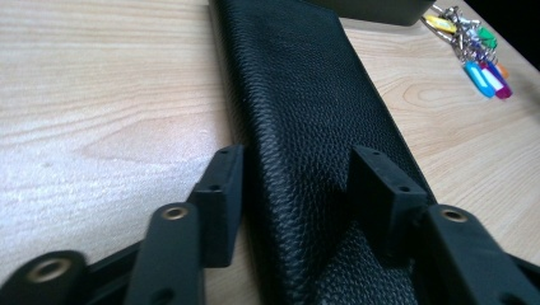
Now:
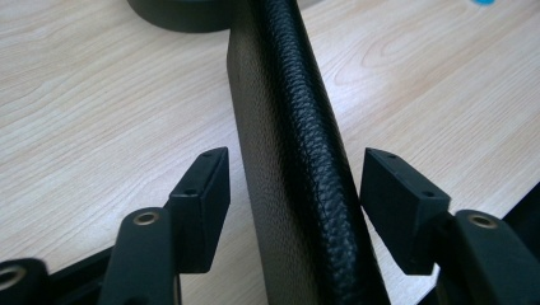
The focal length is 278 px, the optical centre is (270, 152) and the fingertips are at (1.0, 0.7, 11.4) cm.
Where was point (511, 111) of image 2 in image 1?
[521, 189]
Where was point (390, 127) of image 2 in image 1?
[433, 165]
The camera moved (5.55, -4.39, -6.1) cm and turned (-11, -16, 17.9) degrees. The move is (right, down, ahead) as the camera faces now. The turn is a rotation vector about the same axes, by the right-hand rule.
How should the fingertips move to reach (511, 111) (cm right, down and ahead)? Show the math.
In image 1: (521, 189)
Lens distortion: small
Without the rotation = (521, 189) rotated by (11, 16, -17.9) degrees = (715, 11)
Shift in x = 715 - 511 = 204 px
Pixels from centre = 715 - 270 = 445 px
Depth = (focal length × move right - pixels from centre × move ahead) / shift = (278 × 5.55 - 445 × (-6.1)) / 204 = (1542.9 - (-2714.5)) / 204 = 4257.4 / 204 = 20.9 cm
Right of the camera ≈ 18.4 cm
Down from the camera ≈ -3.2 cm
From the fingertips = (right, down, depth) - fingertips = (18.4, -3.2, 20.9) - (1.0, 0.7, 11.4) = (17.4, -3.9, 9.5) cm
Between the fingers? no
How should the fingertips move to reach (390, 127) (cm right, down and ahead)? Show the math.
In image 1: (433, 165)
Lens distortion: small
Without the rotation = (433, 165) rotated by (11, 16, -17.9) degrees = (554, 28)
Shift in x = 554 - 390 = 164 px
Pixels from centre = 554 - 270 = 284 px
Depth = (focal length × move right - pixels from centre × move ahead) / shift = (278 × 5.55 - 284 × (-6.1)) / 164 = (1542.9 - (-1732.4)) / 164 = 3275.3 / 164 = 20.0 cm
Right of the camera = (x - centre x) × depth / focal length = (390 - 270) × 20.0 / 278 = 8.6 cm
Down from the camera = (y - centre y) × depth / focal length = (127 - 152) × 20.0 / 278 = -1.8 cm
From the fingertips = (right, down, depth) - fingertips = (8.6, -1.8, 20.0) - (1.0, 0.7, 11.4) = (7.6, -2.5, 8.6) cm
Between the fingers? no
